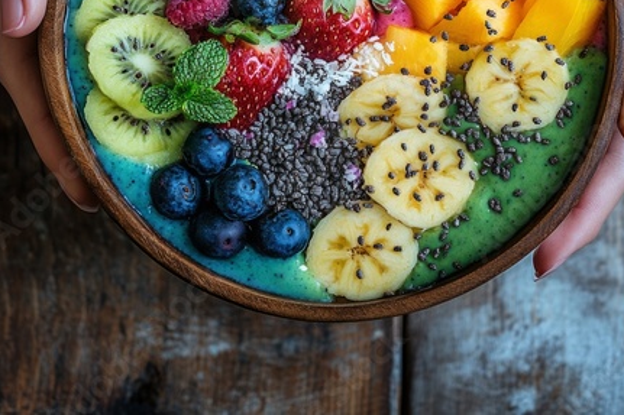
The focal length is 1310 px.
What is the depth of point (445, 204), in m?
0.373
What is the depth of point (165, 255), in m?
0.370
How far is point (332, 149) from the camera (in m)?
0.372
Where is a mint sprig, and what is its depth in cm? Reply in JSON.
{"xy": [194, 87], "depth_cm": 36.1}
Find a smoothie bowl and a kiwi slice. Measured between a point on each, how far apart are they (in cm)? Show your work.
Smoothie bowl: at (336, 33), depth ≈ 36.7 cm
Kiwi slice: at (135, 132), depth ≈ 37.7 cm
Gap across the image ≈ 6.4 cm
Depth gap = 37.7 - 36.7 = 1.0 cm
Total distance = √(gap across the image² + depth gap²) = √(6.4² + 1.0²) = 6.5 cm
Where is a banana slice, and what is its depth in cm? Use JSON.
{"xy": [361, 252], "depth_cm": 37.3}
